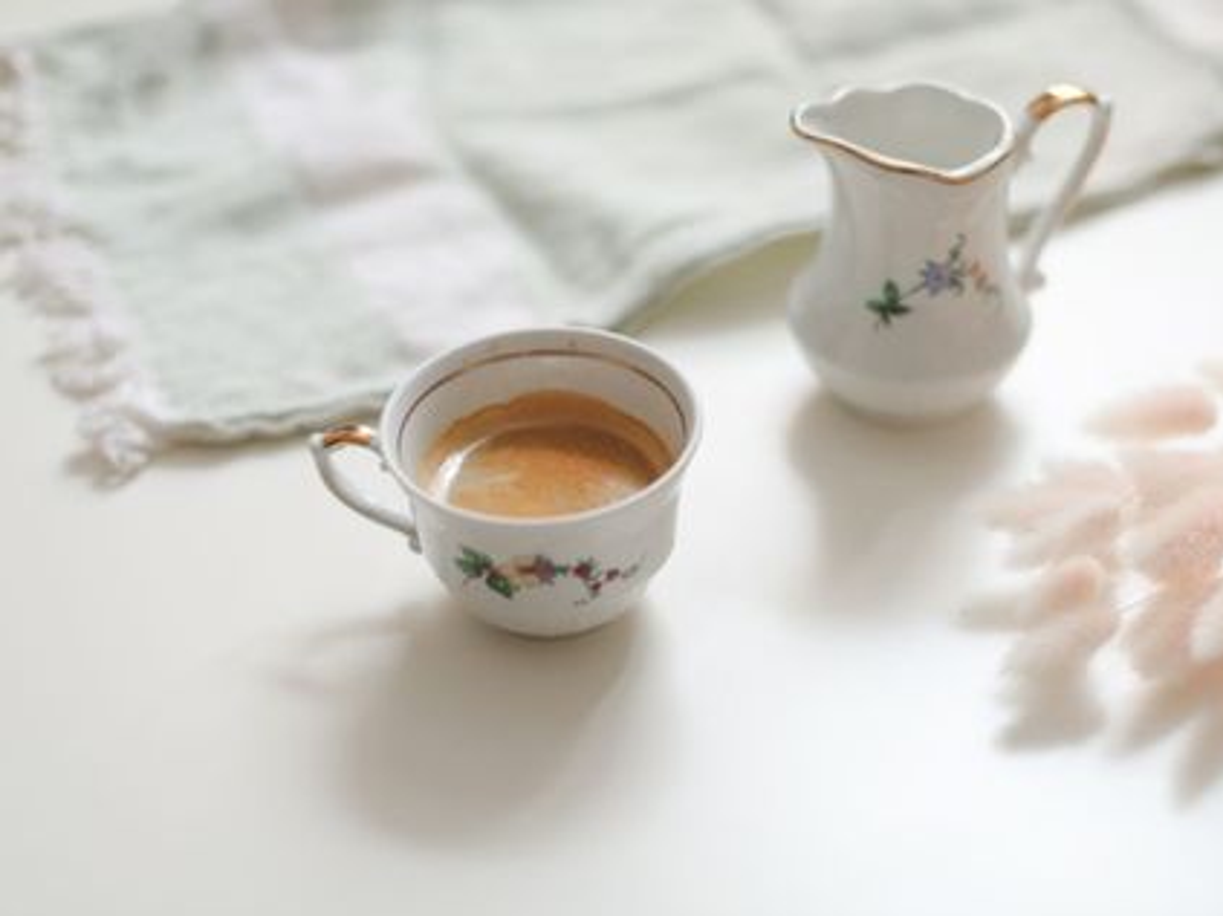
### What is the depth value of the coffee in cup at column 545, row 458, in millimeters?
That's 580 millimeters.

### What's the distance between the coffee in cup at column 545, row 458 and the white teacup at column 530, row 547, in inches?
Roughly 1.7 inches.

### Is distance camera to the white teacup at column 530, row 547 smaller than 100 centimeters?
yes

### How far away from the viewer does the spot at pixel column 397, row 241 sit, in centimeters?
Somewhere near 70.5 centimeters.

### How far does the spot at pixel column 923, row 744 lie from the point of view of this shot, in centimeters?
55.4 centimeters or so.

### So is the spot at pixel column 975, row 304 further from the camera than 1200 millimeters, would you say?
no

